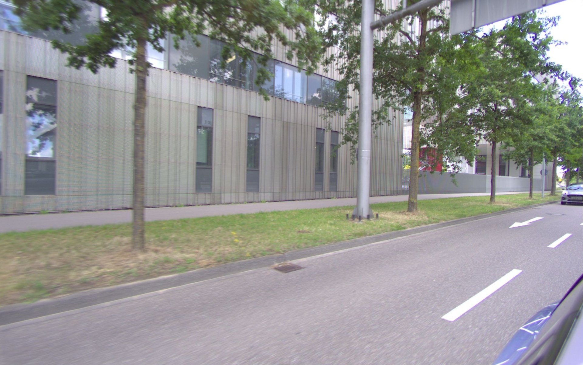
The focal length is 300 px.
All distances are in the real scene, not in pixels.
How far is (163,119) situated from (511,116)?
20.6 m

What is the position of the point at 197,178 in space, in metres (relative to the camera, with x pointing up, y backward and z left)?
(0.03, -13.24, 3.94)

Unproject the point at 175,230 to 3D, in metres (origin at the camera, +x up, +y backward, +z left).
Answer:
(-1.25, -7.68, 2.85)

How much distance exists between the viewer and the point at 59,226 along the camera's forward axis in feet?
26.0

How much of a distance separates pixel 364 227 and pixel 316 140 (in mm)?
10332

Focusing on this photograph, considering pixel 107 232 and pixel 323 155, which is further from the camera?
pixel 323 155

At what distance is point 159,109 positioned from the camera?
477 inches

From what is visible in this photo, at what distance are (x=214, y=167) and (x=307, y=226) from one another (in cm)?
683

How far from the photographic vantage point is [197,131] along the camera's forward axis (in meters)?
13.5

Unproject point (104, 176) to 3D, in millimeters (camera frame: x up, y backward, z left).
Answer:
(84, -10909, 6626)

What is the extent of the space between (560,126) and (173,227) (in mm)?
29122

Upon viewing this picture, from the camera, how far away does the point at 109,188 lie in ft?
36.1

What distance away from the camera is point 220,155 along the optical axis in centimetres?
1391

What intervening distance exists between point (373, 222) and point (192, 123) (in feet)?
27.9

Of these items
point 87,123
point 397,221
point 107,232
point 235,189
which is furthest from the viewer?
point 235,189

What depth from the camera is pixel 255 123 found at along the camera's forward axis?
596 inches

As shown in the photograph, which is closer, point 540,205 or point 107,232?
point 107,232

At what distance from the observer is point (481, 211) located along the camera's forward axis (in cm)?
1323

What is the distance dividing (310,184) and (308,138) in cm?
260

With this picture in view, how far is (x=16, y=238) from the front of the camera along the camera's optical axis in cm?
638

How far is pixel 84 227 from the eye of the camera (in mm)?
7539

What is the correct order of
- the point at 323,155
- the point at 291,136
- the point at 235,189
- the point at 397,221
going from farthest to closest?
the point at 323,155 → the point at 291,136 → the point at 235,189 → the point at 397,221

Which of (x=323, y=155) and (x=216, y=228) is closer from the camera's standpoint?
(x=216, y=228)
